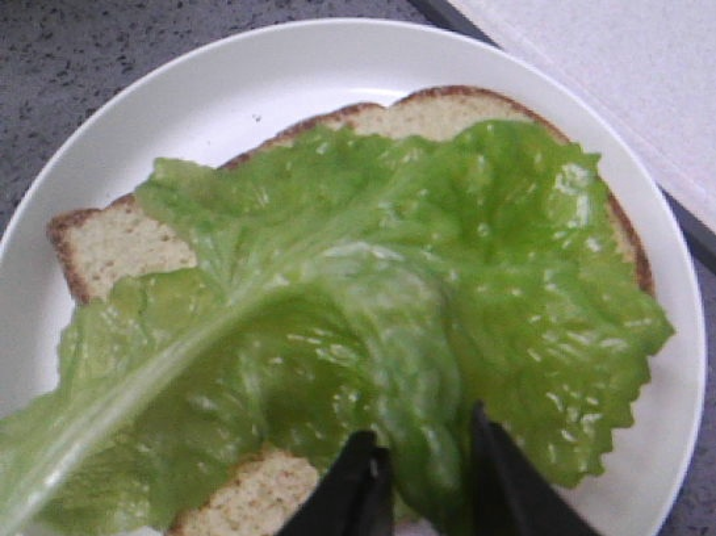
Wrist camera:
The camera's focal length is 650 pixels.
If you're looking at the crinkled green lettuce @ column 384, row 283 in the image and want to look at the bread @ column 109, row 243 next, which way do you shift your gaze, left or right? Left.
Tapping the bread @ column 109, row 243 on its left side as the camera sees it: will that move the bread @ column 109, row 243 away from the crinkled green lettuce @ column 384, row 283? No.
